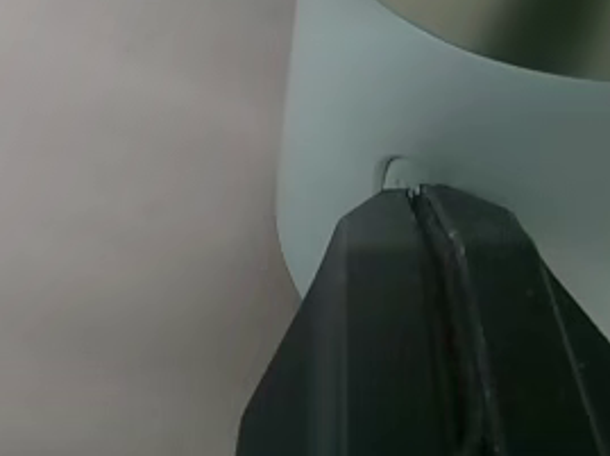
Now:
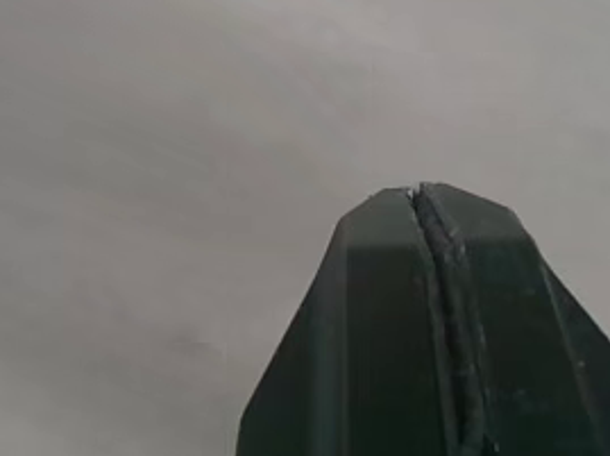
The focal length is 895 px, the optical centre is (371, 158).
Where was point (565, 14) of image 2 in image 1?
out of view
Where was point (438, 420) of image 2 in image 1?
on the gripper
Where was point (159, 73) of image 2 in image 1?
[122, 401]
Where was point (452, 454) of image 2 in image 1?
on the gripper
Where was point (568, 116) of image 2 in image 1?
out of view
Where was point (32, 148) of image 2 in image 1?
out of view
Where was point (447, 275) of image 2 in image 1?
on the gripper
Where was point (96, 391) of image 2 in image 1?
out of view
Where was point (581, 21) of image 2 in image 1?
out of view
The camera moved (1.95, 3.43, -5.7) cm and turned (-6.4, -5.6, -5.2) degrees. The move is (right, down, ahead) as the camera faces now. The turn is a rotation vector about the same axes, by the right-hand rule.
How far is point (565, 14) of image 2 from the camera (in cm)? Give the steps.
Same point in image 1: out of view, so can't triangulate
Estimated depth: about 20.0 cm
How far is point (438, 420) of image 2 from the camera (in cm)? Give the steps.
Same point in image 1: it moves with the camera, so can't triangulate
Estimated depth: about 6.1 cm
